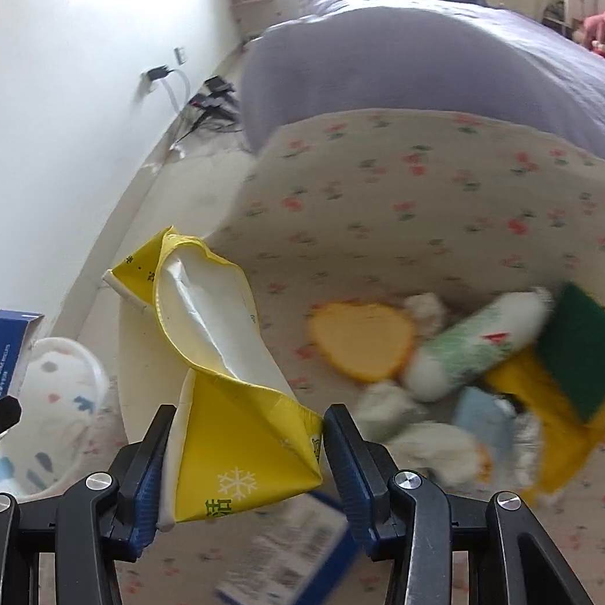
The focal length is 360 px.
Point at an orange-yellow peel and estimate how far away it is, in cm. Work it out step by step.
Location: (360, 340)
Edge pixels: (310, 342), (418, 342)
Apparent size = 418 - 310 = 108 px
Real size ≈ 7.4 cm
Distance from the camera = focal length × real size / apparent size = 360 × 7.4 / 108 = 24.7 cm
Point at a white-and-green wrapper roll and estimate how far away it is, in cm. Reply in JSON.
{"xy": [477, 356], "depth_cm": 19.1}
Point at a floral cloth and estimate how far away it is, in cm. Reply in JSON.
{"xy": [424, 194], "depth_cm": 18.7}
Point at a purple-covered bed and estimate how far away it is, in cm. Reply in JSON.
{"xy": [454, 62], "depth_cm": 15.1}
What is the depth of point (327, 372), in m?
0.258
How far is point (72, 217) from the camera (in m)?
0.757
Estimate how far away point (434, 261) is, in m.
0.214
